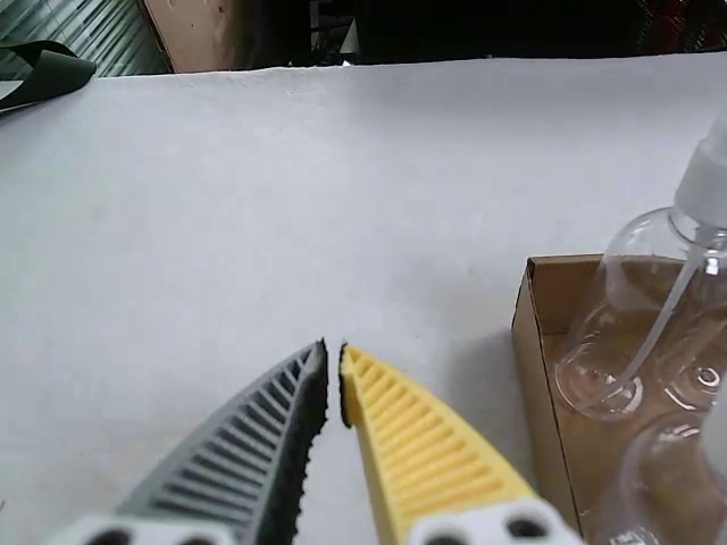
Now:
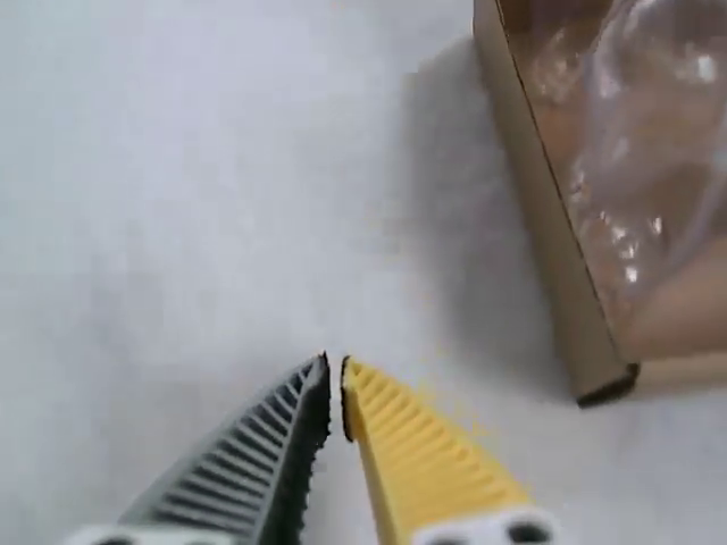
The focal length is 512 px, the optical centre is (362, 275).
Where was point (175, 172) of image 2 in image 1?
hidden
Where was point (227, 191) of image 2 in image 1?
hidden
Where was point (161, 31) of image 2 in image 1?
[248, 283]
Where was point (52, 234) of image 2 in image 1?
[117, 453]
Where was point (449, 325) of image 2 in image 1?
out of view
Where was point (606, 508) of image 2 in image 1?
out of view
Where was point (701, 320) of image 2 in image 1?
out of view
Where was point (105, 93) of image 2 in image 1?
[191, 328]
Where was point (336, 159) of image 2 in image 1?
hidden
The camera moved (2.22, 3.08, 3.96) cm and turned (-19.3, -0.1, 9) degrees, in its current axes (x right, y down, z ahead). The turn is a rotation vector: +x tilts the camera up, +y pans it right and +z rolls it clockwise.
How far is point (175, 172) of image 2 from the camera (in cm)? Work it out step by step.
Match in image 1: hidden, so can't triangulate
Estimated depth ≈ 20.4 cm
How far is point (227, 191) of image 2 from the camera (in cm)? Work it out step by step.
Match in image 1: hidden, so can't triangulate
Estimated depth ≈ 19.7 cm
